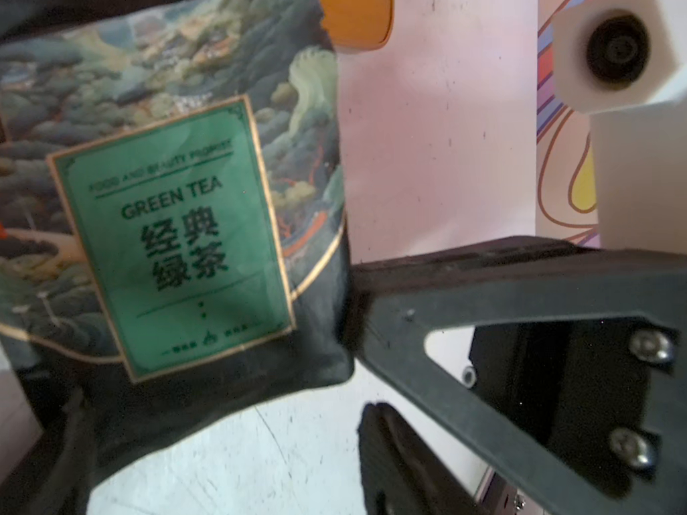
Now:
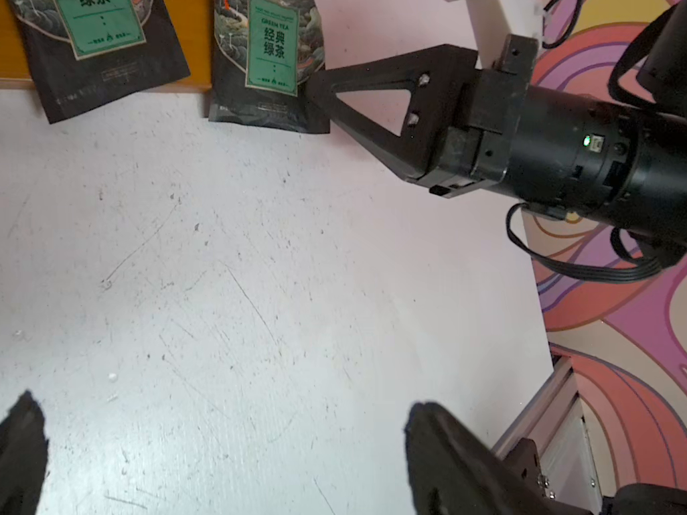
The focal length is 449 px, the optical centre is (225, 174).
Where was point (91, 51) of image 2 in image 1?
out of view
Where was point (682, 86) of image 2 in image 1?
moved
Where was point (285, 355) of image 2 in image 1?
[296, 474]
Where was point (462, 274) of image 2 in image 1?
hidden
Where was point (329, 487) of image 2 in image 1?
out of view
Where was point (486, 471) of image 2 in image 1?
on the gripper
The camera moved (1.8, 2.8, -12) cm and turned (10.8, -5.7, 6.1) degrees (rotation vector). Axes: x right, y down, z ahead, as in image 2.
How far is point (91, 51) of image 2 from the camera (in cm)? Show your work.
In image 1: out of view, so can't triangulate
Estimated depth ~ 19.0 cm
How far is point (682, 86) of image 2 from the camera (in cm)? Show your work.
In image 1: it moved, so can't triangulate
Estimated depth ~ 19.6 cm
